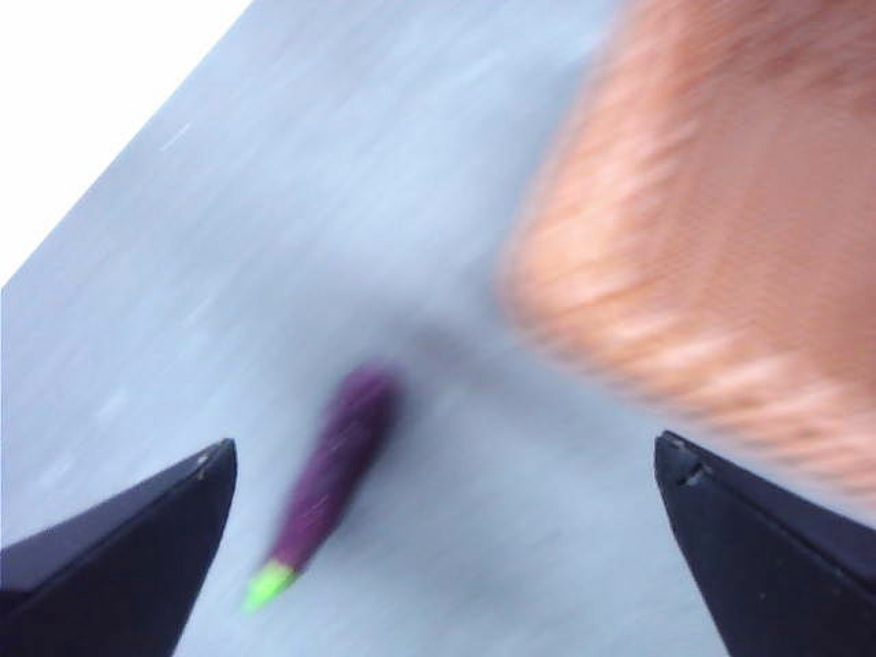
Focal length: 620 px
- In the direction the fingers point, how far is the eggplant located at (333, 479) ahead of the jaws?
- about 8.5 inches
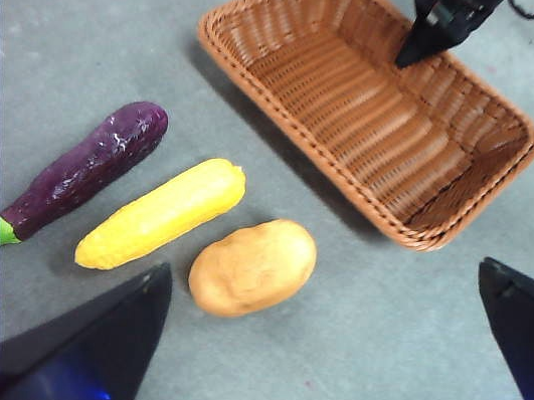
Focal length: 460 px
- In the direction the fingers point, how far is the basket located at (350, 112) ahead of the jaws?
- about 13.7 inches
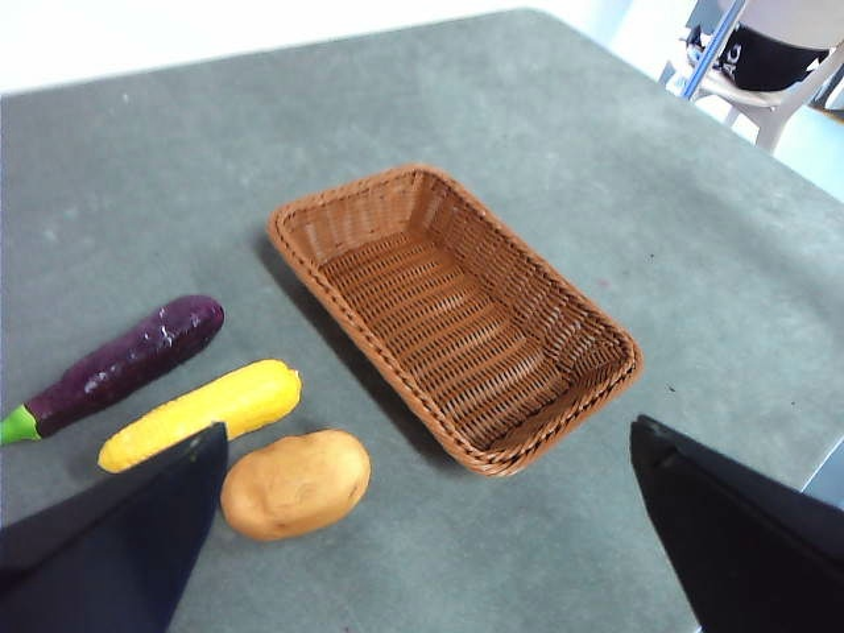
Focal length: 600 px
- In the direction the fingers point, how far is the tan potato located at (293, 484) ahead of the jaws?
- about 7.4 inches
